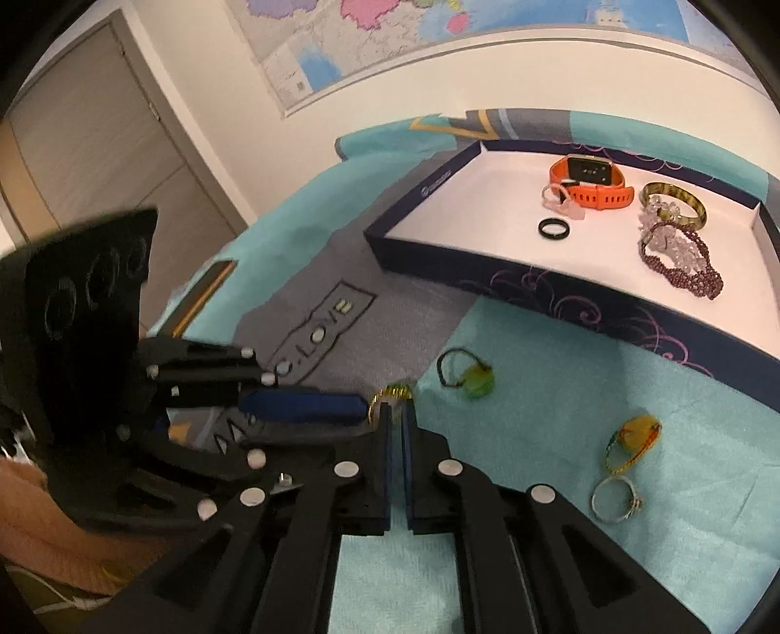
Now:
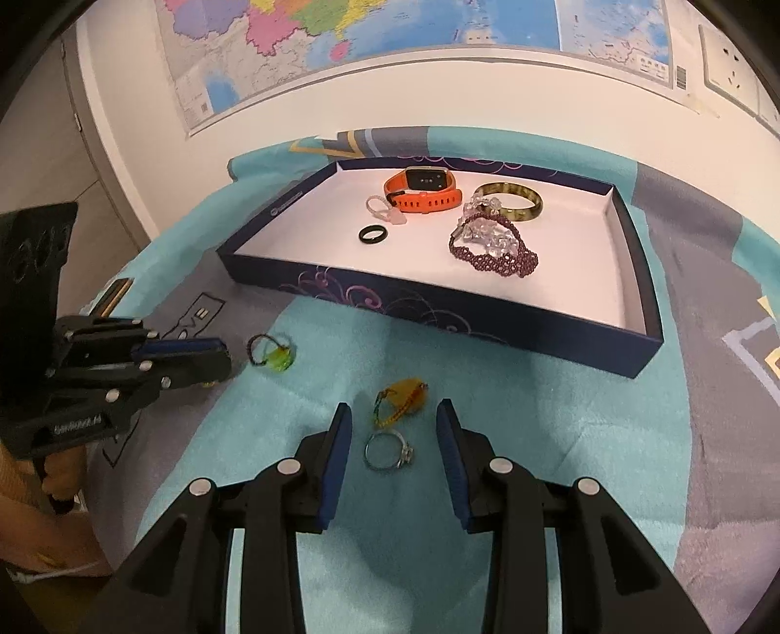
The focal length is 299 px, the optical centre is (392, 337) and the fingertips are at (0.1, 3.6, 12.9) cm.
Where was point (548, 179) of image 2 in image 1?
[705, 185]
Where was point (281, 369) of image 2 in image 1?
[482, 394]
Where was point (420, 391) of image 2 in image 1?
[657, 433]
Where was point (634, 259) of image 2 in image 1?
out of view
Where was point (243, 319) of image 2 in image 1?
[409, 320]
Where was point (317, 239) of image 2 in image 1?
[489, 229]
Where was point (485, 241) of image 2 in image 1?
[673, 252]
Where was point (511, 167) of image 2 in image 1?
[671, 167]
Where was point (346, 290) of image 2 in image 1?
[559, 300]
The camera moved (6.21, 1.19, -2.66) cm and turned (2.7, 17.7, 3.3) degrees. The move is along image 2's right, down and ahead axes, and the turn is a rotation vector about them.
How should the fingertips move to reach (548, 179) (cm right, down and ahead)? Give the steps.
Match in image 1: (705, 185)
Lens distortion: too large to triangulate
Depth by eye ≈ 21.8 cm
Right of the camera ≈ 14.3 cm
Down from the camera ≈ -14.4 cm
Offset = (right, down, depth) - fingertips = (14.3, -14.4, 21.8) - (0.1, 3.6, 12.9) = (14.2, -18.0, 8.9) cm
Between the fingers? no
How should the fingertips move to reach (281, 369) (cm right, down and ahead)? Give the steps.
Match in image 1: (482, 394)
Lens distortion: too large to triangulate
Depth by eye ≈ 15.7 cm
Right of the camera ≈ -6.1 cm
Down from the camera ≈ 1.8 cm
Offset = (right, down, depth) - fingertips = (-6.1, 1.8, 15.7) - (0.1, 3.6, 12.9) = (-6.2, -1.8, 2.8) cm
Between the fingers? no
